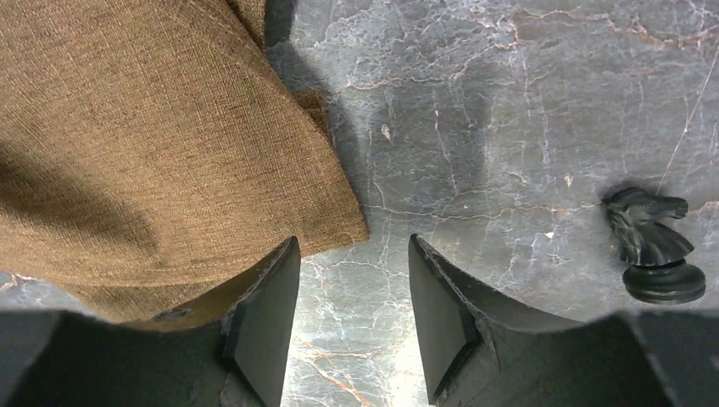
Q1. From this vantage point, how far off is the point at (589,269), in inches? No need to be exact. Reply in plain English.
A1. Somewhere near 6 inches.

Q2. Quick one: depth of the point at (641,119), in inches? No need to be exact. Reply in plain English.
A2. It's roughly 5 inches from the lens.

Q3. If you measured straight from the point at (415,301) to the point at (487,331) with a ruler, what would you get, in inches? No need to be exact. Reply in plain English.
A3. Roughly 3 inches.

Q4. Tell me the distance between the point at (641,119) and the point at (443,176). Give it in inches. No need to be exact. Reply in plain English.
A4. 3 inches

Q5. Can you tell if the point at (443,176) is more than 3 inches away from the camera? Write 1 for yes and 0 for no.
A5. 1

